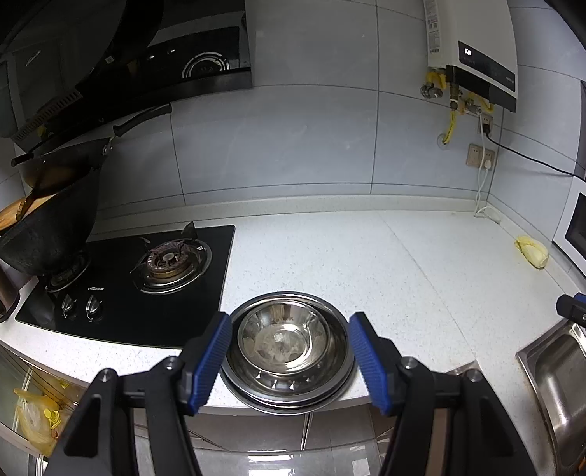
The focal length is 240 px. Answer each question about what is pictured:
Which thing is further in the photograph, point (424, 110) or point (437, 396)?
point (424, 110)

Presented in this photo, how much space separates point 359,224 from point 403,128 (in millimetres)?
330

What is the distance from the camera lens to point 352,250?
1.787 ft

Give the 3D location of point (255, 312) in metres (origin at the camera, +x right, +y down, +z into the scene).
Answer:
(-0.055, 0.109, 0.341)

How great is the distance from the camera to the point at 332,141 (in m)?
0.624

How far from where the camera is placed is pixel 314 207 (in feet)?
2.321

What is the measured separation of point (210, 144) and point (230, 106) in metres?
0.118

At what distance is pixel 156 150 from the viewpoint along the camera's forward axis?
57.9cm

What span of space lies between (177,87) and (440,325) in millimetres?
768

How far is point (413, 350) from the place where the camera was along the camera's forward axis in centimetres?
31.4

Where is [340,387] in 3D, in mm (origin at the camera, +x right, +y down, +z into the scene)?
(62, 189, 258)

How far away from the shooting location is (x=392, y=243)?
0.569 meters

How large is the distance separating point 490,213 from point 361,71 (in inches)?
28.67

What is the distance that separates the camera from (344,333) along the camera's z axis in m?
0.306

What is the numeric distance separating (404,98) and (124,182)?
0.880 meters

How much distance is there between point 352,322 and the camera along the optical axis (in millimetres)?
111

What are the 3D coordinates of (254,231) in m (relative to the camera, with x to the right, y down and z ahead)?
(-0.102, -0.017, 0.624)

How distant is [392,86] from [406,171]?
27.1 cm

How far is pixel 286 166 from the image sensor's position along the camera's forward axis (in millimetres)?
653

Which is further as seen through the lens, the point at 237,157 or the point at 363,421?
the point at 363,421

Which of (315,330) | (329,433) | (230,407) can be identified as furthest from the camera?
(329,433)

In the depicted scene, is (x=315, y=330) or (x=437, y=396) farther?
(x=315, y=330)

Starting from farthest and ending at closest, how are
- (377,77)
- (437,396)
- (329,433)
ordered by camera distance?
1. (329,433)
2. (377,77)
3. (437,396)
